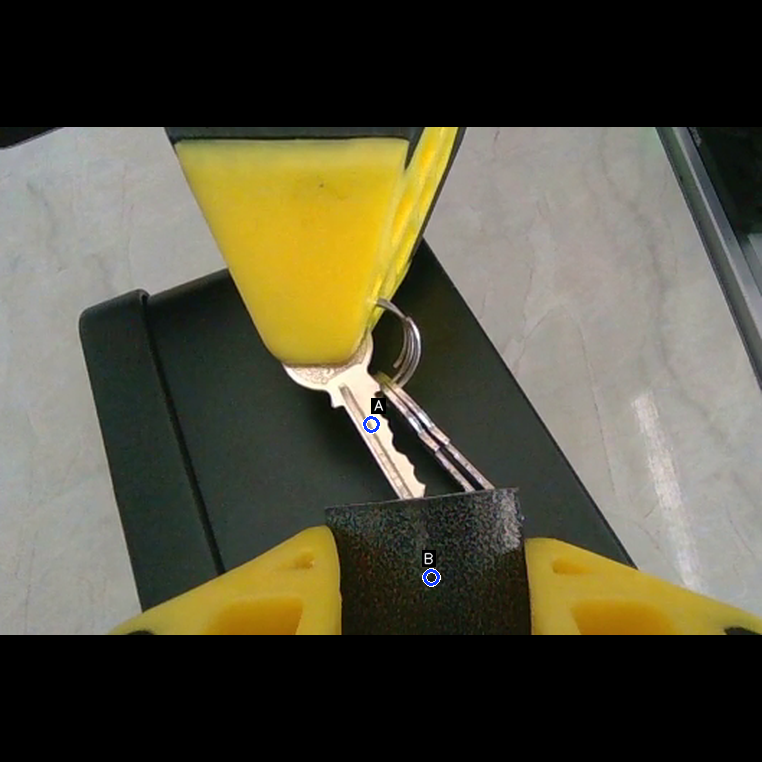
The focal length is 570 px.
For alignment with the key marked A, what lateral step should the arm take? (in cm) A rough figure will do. left by 1 cm
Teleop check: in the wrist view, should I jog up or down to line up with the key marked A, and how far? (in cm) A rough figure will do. up by 2 cm
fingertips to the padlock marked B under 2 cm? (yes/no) yes
